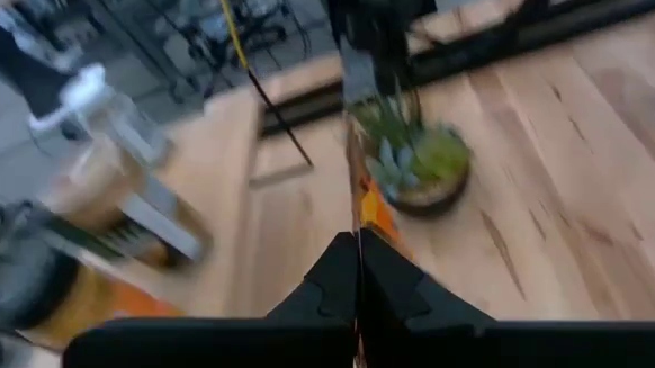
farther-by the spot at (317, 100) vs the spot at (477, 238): 9.2 inches
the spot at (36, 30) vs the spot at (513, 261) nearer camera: The spot at (513, 261)
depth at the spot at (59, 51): 124.4 inches
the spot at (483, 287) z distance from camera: 13.5 inches
